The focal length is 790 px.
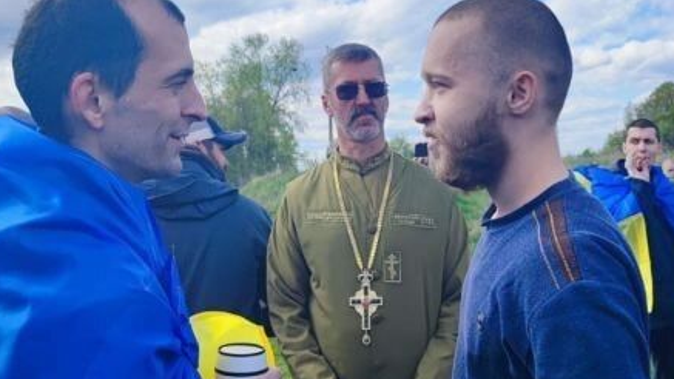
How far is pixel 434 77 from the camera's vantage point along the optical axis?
1.93 m

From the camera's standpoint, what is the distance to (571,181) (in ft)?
5.88

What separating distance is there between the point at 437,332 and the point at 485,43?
1.87m

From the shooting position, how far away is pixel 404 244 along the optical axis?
3443 mm

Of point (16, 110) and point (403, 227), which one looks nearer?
point (16, 110)

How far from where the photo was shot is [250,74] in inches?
1958

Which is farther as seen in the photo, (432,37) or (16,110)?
(16,110)

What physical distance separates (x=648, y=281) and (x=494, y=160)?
4.15 m

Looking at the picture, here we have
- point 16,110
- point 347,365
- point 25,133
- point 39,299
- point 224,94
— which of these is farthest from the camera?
point 224,94

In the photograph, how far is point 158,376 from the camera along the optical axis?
1.47m

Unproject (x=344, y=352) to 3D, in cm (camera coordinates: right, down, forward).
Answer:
(3, 70, 341)

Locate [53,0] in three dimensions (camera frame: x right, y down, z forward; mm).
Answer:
(-701, -468, 1988)

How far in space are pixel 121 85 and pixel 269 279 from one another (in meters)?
1.74

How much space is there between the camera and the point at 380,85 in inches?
143

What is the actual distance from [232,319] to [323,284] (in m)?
1.24

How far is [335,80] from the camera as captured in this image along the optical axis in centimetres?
364

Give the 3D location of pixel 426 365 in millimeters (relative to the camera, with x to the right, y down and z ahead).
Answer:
(382, 754, 3351)

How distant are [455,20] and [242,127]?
146ft

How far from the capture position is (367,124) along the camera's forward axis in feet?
11.8

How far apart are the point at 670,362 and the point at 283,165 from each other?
37.1 meters

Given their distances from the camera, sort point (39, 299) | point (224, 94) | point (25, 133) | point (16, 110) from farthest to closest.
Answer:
1. point (224, 94)
2. point (16, 110)
3. point (25, 133)
4. point (39, 299)

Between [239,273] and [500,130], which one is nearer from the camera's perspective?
[500,130]

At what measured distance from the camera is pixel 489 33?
72.9 inches
